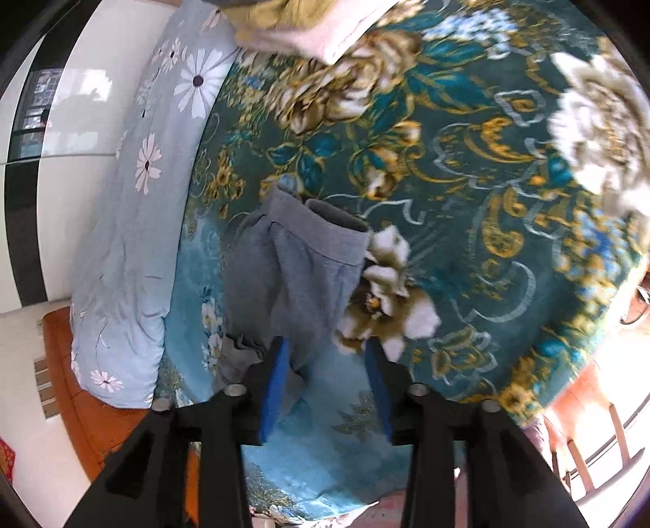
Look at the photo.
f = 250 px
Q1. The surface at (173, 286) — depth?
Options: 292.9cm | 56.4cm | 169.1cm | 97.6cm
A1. 56.4cm

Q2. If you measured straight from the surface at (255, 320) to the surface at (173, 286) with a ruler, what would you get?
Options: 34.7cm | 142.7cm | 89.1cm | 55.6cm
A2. 34.7cm

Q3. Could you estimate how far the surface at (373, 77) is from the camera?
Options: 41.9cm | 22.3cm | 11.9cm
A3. 22.3cm

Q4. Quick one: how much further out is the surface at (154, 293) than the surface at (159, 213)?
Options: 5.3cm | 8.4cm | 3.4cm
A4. 8.4cm

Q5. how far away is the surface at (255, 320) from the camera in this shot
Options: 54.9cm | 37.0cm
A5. 37.0cm

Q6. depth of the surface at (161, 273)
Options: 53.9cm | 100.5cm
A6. 53.9cm

